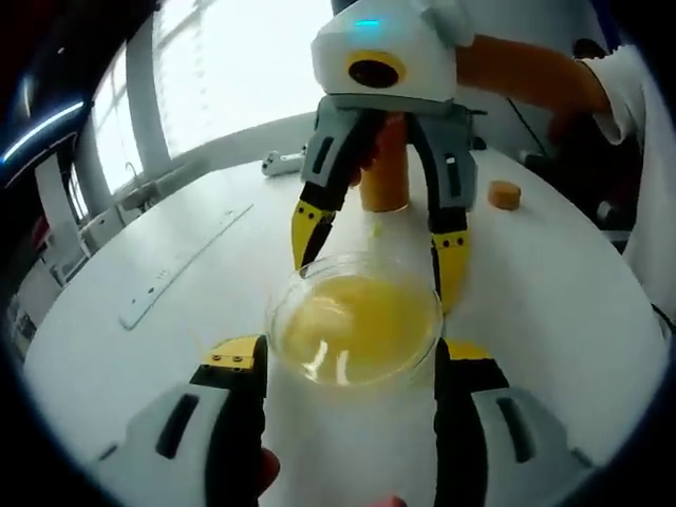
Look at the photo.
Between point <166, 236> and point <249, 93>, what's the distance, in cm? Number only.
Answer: 120.5
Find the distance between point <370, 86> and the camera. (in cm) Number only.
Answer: 9.1
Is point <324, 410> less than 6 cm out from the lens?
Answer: No.
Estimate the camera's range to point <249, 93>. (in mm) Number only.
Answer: 1076
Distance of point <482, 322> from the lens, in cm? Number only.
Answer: 12.7
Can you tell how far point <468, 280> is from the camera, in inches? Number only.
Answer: 6.4
